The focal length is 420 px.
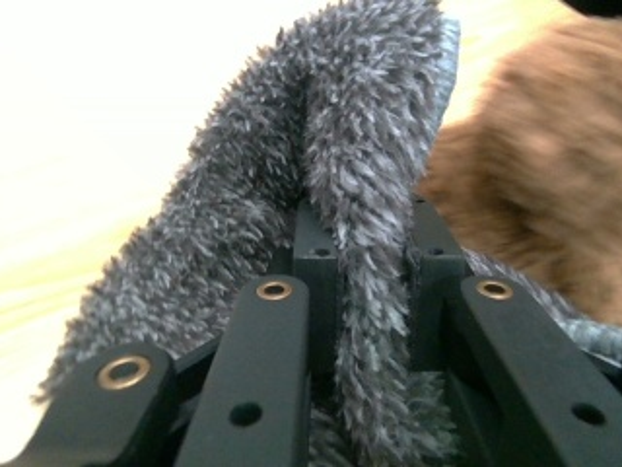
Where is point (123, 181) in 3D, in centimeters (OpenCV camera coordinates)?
(-10.5, -2.9, 24.3)

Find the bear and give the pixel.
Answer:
(593,185)

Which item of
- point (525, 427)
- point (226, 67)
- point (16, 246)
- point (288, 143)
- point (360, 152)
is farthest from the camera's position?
point (226, 67)

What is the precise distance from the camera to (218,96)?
29.0 centimetres

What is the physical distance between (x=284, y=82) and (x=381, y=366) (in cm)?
8.0

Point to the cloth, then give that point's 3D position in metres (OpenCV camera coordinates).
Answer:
(348, 146), at (0.009, -0.020, 0.096)

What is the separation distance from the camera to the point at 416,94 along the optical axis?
0.100 meters

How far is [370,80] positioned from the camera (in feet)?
0.334

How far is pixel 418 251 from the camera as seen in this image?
84 mm

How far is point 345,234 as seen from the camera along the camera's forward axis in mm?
90

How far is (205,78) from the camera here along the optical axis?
0.298 m

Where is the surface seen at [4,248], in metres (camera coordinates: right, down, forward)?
(-0.150, 0.007, 0.214)

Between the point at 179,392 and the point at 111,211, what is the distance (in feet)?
0.622

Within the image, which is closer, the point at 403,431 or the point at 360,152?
the point at 403,431

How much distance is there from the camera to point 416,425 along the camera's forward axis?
75 millimetres

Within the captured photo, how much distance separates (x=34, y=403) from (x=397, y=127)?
18.4cm

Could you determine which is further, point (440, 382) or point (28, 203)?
point (28, 203)

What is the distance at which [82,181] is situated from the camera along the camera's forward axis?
0.240m

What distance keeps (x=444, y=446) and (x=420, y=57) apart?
0.288 ft
